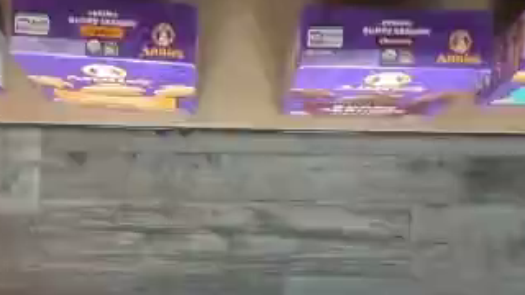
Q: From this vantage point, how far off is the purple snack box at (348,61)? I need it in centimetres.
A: 74.1 centimeters or so.
